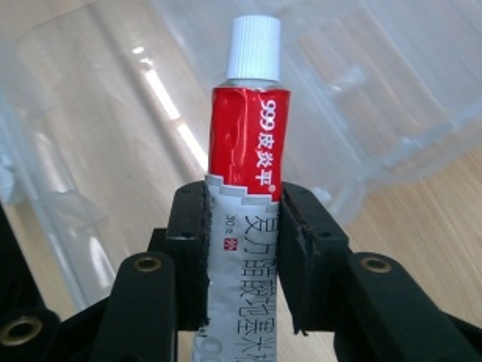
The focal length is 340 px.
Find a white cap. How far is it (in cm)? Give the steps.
Location: (254, 49)
Endpoints: (230, 46), (278, 49)
Size in the image = √((278 − 230)² + (49 − 46)²) = 48 px
Physical size ≈ 1.4 cm
Distance from the camera = focal length × physical size ÷ size in the image = 340 × 1.4 ÷ 48 = 9.9 cm
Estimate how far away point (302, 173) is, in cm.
31.7
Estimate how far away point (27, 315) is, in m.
0.063
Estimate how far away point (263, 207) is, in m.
0.096
